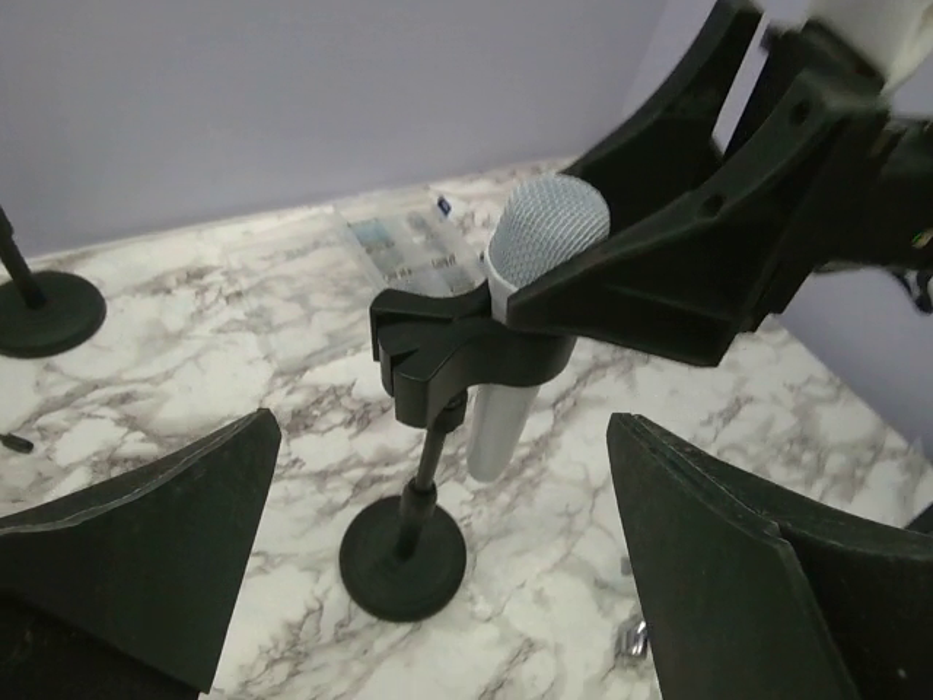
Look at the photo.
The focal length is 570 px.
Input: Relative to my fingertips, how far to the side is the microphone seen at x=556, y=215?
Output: 0.038 metres right.
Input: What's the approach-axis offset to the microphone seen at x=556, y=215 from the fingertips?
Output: 0.092 metres.
